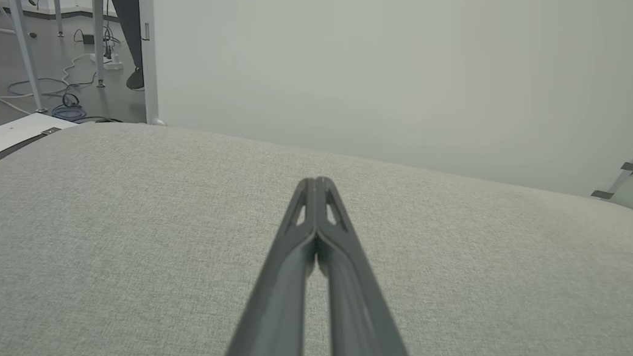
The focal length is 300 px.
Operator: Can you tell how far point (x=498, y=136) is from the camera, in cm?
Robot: 70.1 cm
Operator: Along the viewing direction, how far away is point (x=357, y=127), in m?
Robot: 0.695 m
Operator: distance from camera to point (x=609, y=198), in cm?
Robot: 79.5 cm
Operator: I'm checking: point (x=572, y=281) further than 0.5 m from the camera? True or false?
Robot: false
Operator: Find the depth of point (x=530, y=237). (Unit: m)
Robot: 0.375 m
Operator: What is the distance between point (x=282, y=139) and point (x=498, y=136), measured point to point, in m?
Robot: 0.505 m
